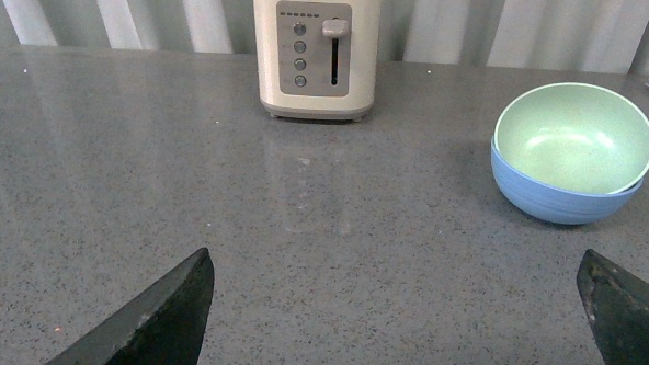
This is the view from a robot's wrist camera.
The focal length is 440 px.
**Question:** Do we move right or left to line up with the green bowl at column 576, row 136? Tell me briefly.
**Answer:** Right, as far as I can tell.

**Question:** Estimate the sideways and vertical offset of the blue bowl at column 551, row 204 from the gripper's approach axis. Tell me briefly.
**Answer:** Move the gripper 16.2cm to the right and 13.7cm down.

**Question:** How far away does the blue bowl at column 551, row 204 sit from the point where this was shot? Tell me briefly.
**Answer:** Roughly 36.8cm from the viewpoint.

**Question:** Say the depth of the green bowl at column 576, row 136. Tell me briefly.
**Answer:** Around 44.8cm.

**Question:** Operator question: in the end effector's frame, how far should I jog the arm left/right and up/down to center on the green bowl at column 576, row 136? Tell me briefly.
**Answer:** Shift 22.4cm to the right and 12.2cm down.

